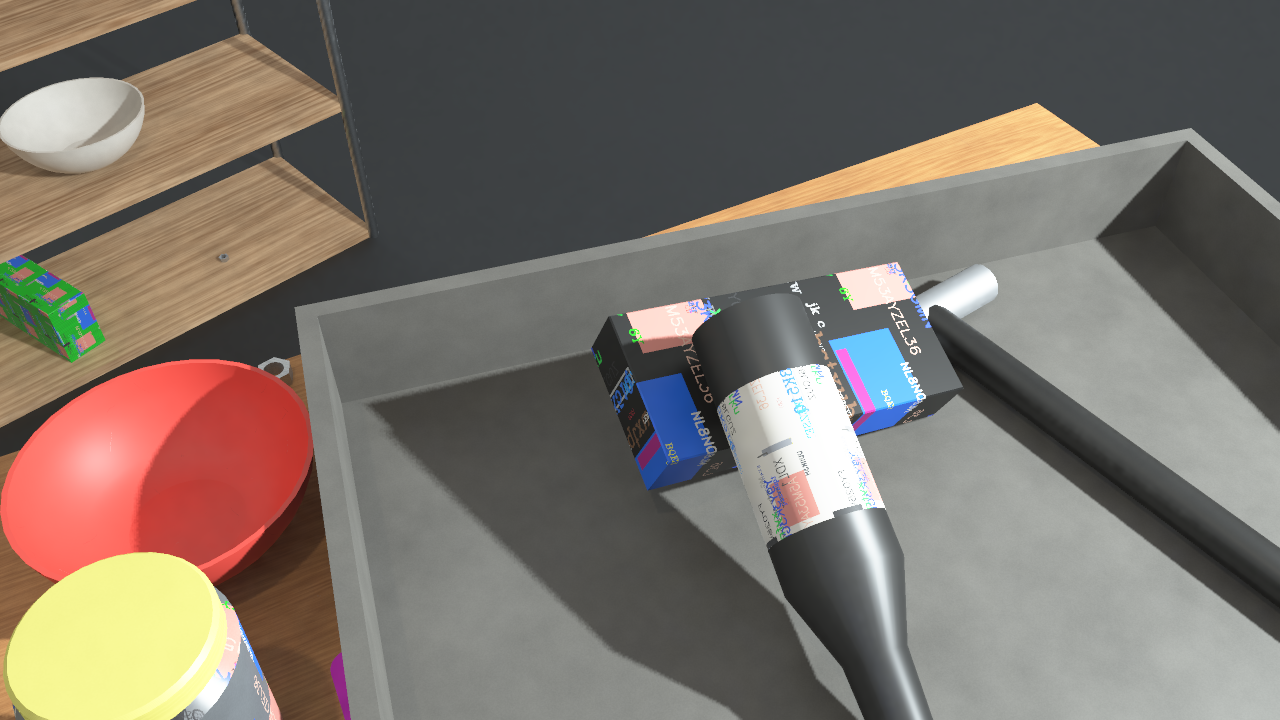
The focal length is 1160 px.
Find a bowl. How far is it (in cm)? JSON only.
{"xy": [162, 470], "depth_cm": 66.9}
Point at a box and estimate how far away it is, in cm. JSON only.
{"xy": [852, 336], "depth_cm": 65.7}
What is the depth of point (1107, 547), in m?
0.626
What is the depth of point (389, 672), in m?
0.577
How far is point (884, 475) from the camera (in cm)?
66.4
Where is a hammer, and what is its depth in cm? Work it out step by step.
Pixel: (1095, 436)
Opposite edges: (937, 284), (1262, 595)
Span in the image = sqrt((1262 - 937)^2 + (595 - 284)^2) = 450 px
True span ≈ 25.7 cm
Depth = focal length * true span / span in the image = 1160 * 25.7 / 450 = 66.2 cm
